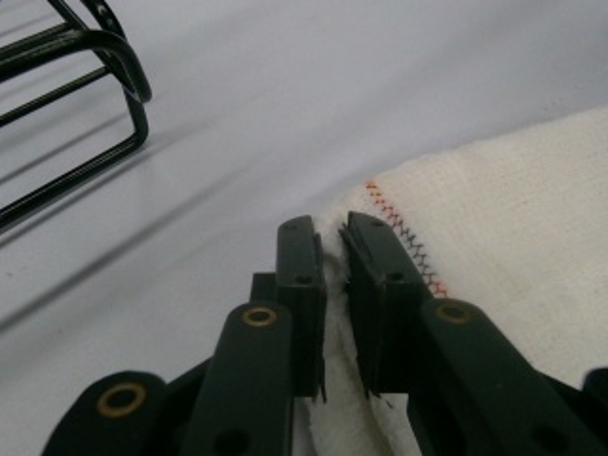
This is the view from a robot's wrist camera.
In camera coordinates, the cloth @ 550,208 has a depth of 10 centimetres.
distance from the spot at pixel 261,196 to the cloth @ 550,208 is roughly 8 centimetres
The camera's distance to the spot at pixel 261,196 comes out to 12 centimetres.
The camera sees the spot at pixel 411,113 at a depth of 15 centimetres.
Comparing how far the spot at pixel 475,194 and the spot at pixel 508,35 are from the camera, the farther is the spot at pixel 508,35.
